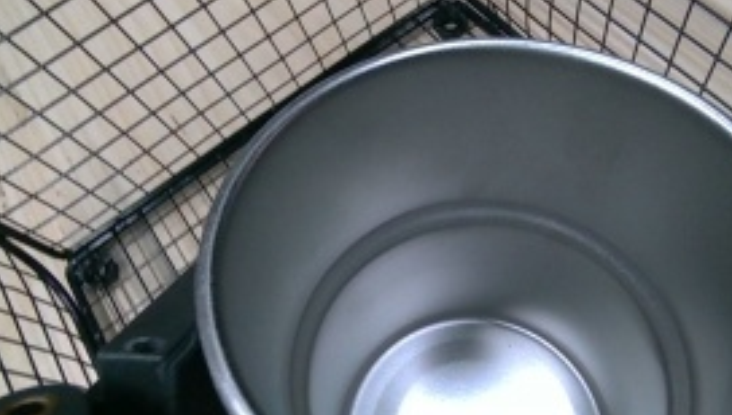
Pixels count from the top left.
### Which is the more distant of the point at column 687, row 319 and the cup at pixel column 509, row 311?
cup at pixel column 509, row 311

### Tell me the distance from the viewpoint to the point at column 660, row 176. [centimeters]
8.5

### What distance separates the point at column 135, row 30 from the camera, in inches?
11.7

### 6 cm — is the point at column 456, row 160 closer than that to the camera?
No

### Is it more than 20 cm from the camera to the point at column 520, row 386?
No

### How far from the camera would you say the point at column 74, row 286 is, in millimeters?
236

